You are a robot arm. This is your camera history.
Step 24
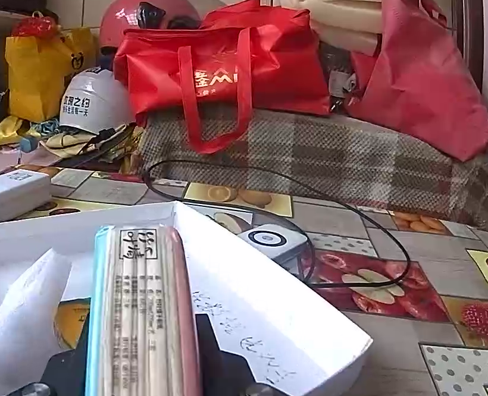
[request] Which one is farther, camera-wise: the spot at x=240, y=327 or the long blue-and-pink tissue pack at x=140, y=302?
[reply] My answer is the spot at x=240, y=327.
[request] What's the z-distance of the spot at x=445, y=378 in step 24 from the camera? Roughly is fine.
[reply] It's about 23 cm away.
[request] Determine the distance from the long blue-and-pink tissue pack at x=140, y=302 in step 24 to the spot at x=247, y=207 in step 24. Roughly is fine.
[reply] I get 42 cm.
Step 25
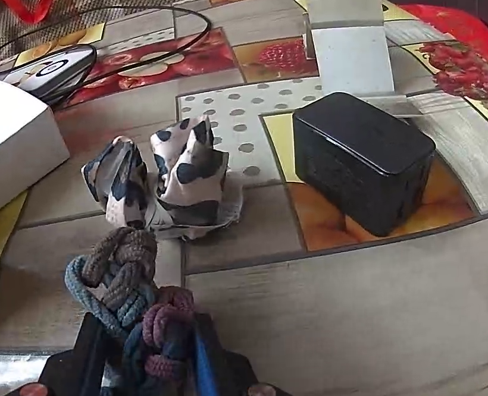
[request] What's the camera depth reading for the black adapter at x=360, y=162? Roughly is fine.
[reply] The camera is 15 cm from the black adapter at x=360, y=162.
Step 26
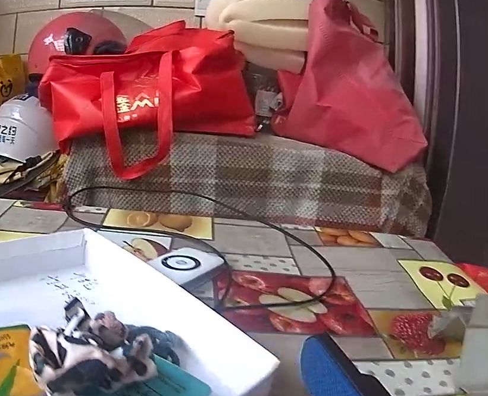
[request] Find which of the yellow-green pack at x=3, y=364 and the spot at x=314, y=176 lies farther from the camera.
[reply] The spot at x=314, y=176 sits farther back.
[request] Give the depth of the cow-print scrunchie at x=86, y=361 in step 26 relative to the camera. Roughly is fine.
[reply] Depth: 14 cm.
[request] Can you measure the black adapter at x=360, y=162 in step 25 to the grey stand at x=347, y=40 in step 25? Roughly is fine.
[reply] I'd say 13 cm.
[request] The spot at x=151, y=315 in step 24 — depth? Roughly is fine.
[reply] Maybe 8 cm.
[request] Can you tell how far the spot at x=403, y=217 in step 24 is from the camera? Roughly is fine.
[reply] The camera is 54 cm from the spot at x=403, y=217 in step 24.
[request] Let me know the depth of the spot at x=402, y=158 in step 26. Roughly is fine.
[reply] The spot at x=402, y=158 in step 26 sits about 62 cm away.
